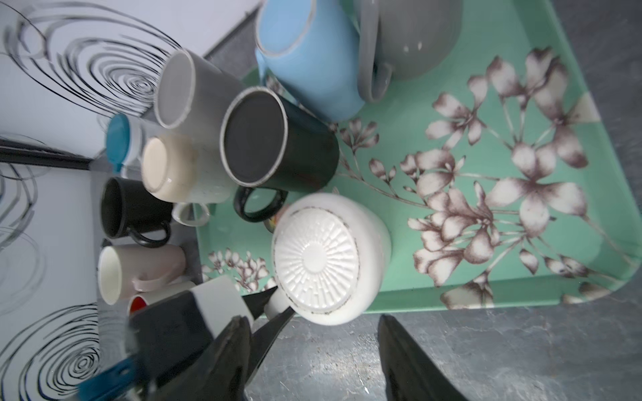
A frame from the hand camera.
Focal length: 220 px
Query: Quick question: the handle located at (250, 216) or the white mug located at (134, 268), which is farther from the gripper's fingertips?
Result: white mug
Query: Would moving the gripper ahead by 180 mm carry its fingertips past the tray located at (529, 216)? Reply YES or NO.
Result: YES
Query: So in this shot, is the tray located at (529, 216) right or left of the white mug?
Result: right
